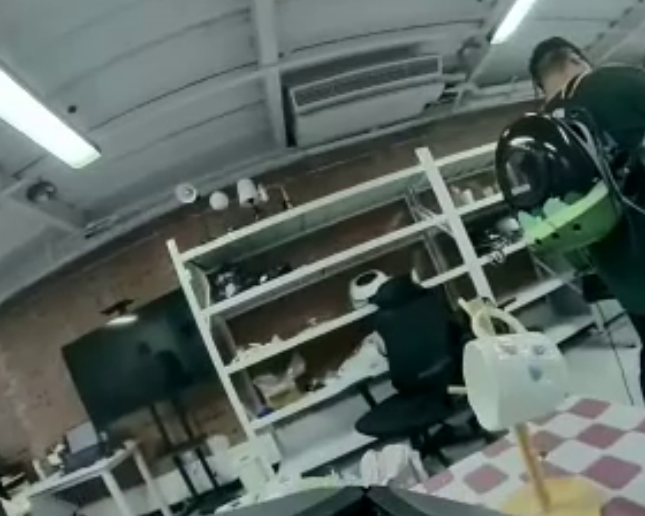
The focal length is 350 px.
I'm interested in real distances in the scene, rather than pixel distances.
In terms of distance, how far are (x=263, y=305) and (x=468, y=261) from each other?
1673 mm

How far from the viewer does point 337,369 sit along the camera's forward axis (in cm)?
255.0

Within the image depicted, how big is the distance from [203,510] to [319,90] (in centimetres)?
329.3

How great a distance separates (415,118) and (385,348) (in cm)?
230.2

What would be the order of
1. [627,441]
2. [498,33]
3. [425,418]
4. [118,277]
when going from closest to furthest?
[627,441] → [425,418] → [498,33] → [118,277]

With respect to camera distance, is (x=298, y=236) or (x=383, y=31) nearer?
(x=383, y=31)

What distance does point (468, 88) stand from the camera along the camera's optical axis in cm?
300.2

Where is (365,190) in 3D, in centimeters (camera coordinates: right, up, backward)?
(30.3, 50.0, -254.9)

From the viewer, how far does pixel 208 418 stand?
273.2 centimetres

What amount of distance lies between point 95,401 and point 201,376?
36.41 inches

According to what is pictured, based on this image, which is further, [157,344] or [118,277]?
[118,277]

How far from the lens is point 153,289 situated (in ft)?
9.697

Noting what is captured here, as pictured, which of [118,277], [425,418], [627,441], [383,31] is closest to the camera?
[627,441]

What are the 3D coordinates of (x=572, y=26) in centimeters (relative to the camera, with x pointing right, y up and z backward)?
(236.6, 245.8, -274.0)

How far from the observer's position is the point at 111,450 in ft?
8.008

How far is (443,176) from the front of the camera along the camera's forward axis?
2940mm

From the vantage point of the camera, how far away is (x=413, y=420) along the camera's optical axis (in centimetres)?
149.6

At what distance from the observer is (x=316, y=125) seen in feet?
9.464

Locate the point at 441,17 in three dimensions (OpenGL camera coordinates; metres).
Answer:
(0.847, 1.905, -2.417)

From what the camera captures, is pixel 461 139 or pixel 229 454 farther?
pixel 461 139

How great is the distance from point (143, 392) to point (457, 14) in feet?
12.374

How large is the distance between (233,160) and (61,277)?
198.0 centimetres

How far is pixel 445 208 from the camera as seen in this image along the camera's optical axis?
248.9 centimetres
